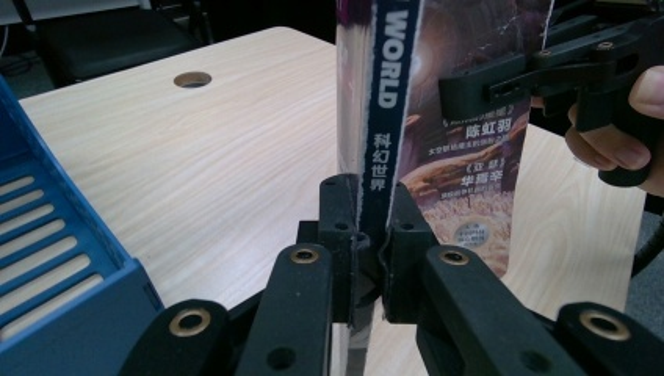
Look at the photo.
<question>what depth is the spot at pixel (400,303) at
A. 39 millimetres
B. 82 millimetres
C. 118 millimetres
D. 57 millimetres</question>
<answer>B</answer>
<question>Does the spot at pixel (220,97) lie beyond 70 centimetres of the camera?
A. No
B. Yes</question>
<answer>A</answer>
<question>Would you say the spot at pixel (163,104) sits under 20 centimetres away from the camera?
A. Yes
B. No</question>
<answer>B</answer>
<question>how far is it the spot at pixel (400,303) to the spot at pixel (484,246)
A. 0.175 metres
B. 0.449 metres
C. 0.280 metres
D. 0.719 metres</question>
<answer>A</answer>
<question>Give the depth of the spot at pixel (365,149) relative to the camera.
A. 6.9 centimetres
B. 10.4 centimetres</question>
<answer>A</answer>
